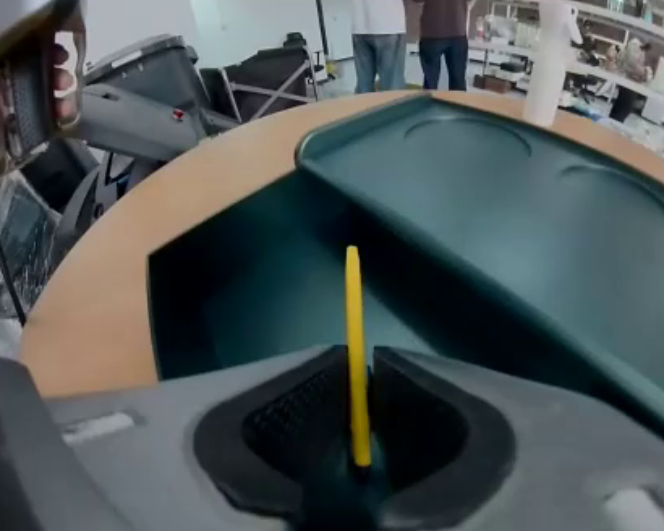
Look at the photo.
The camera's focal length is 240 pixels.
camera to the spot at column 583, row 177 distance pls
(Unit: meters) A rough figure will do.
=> Depth: 0.09 meters.
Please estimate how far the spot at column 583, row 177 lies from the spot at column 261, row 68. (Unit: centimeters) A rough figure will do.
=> Estimated: 138 centimeters.
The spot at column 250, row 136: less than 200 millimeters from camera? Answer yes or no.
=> no
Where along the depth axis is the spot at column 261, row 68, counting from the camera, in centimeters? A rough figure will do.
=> Around 98 centimeters.
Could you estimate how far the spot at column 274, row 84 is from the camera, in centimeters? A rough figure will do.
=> Somewhere near 106 centimeters.
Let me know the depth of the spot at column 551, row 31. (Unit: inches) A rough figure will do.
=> The camera is 6 inches from the spot at column 551, row 31.
